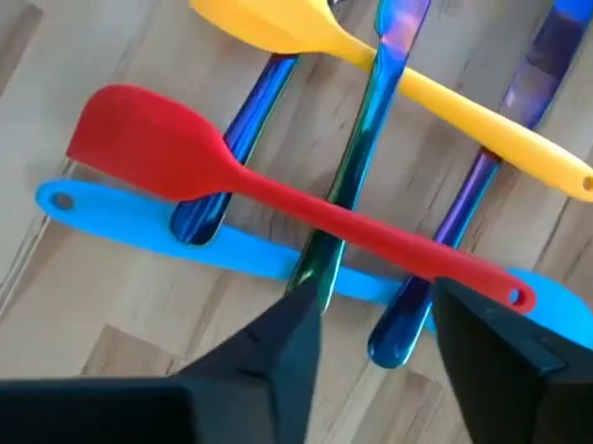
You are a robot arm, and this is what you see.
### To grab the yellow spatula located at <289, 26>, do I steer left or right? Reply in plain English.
In this image, the yellow spatula located at <289, 26> sits on the gripper's left.

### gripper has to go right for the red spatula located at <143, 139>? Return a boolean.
False

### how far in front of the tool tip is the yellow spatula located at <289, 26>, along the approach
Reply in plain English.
Along the gripper's pointing direction, the yellow spatula located at <289, 26> lies ahead of the fingertips by 8.8 cm.

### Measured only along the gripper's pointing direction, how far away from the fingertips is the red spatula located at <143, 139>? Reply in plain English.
Along the gripper's pointing direction, the red spatula located at <143, 139> lies ahead of the fingertips by 6.9 cm.

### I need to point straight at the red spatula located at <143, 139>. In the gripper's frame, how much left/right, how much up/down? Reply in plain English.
The sideways and vertical offset from the gripper's axis to the red spatula located at <143, 139> is 9.3 cm to the left and 3.0 cm up.

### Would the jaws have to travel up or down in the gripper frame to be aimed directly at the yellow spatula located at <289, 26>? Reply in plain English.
To aim directly at the yellow spatula located at <289, 26>, the end effector must shift, in its own frame, up.

